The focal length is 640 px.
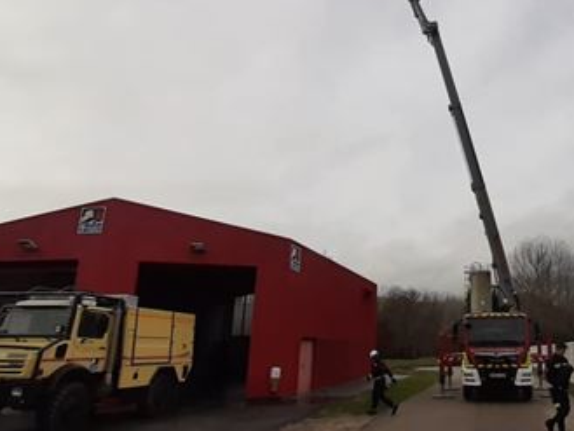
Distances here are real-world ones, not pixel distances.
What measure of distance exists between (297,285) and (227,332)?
48.0 ft

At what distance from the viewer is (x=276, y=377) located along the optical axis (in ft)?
70.2

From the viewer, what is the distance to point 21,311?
46.4 ft

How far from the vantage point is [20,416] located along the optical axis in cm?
1662

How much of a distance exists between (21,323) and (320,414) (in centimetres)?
821

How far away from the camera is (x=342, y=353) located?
29665 millimetres

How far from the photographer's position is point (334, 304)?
27914mm

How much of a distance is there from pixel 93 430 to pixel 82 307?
105 inches

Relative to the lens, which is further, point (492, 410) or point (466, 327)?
point (466, 327)

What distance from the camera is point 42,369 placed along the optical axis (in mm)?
12524

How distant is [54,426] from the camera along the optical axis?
12.5 m

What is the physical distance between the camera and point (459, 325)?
21.7 m

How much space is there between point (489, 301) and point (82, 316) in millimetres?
16773

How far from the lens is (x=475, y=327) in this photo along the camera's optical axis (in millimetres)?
21149

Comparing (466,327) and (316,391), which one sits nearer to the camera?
(466,327)

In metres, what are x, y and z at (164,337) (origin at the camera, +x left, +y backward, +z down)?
(3.27, -17.39, 3.28)

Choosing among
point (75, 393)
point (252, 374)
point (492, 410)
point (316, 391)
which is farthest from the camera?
point (316, 391)

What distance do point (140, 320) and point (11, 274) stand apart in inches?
428

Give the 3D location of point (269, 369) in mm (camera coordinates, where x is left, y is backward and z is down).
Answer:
(570, -21532, 5134)

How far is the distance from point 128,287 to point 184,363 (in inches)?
159

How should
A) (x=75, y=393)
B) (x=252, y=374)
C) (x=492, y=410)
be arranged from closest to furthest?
1. (x=75, y=393)
2. (x=492, y=410)
3. (x=252, y=374)

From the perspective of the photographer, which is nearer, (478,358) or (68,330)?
(68,330)

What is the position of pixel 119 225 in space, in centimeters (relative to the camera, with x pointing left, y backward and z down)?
(565, -2182, 35)
